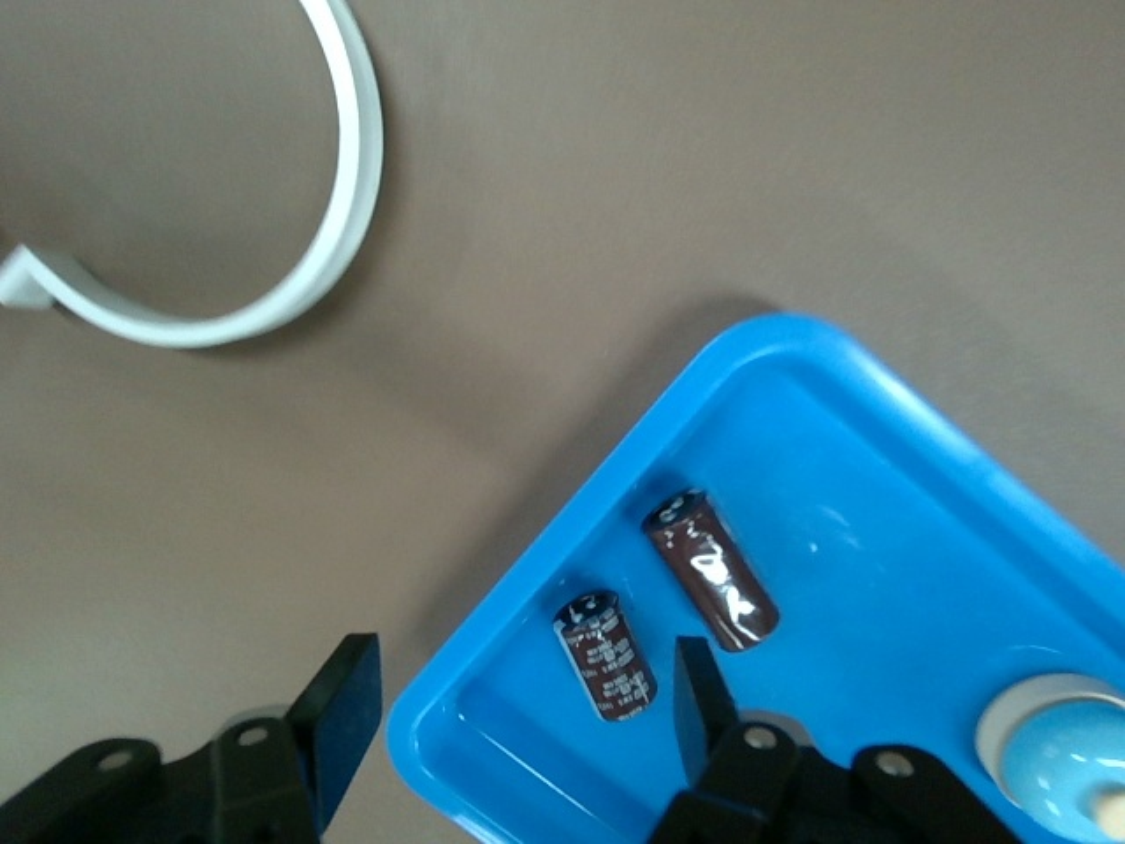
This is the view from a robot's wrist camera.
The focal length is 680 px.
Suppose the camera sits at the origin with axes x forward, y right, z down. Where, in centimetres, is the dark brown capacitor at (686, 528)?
(25.8, 4.5, 3.8)
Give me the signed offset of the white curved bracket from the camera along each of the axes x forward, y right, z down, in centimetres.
(26.3, -20.7, -5.8)
